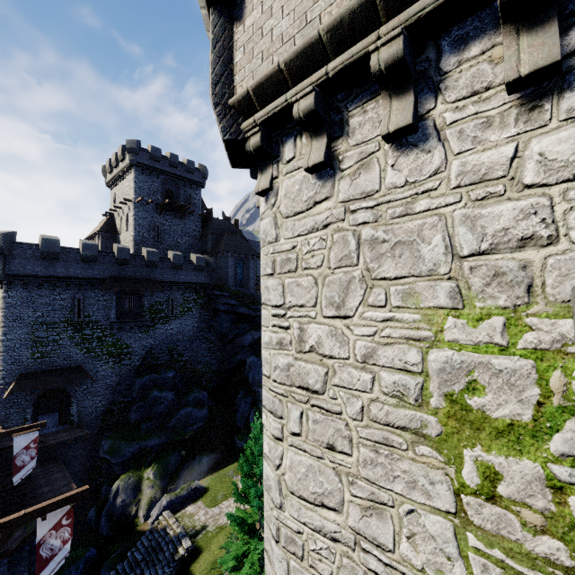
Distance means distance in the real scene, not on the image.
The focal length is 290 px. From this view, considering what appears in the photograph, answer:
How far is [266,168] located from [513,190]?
3.03m

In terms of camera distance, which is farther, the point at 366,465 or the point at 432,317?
the point at 366,465

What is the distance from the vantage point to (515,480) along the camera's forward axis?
7.27 feet

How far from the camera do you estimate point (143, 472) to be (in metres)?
25.0

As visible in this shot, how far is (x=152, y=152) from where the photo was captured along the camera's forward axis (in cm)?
3862

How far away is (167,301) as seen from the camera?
3444 cm

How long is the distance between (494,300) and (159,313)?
35598mm

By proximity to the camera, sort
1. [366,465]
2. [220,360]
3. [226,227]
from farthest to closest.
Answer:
[226,227]
[220,360]
[366,465]

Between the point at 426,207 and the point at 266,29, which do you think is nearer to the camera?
the point at 426,207

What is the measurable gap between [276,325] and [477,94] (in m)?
3.22

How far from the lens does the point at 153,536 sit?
62.7ft

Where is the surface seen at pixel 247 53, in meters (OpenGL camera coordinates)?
(-0.56, 3.27, -4.02)

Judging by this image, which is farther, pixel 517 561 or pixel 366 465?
pixel 366 465

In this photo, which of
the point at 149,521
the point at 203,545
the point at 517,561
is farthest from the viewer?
the point at 149,521

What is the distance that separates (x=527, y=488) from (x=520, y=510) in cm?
19

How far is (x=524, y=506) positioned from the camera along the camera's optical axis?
218 cm

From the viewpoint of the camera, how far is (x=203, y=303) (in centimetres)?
3781

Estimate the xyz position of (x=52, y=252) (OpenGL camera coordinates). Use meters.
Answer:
(-21.26, 3.21, -26.02)

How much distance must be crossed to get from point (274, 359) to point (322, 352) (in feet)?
2.75

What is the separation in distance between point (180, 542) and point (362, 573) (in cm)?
2117

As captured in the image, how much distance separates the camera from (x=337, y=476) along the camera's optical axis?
129 inches

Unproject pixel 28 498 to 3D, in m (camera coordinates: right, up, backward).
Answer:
(-17.40, -14.14, -19.30)

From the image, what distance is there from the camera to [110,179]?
42688 millimetres
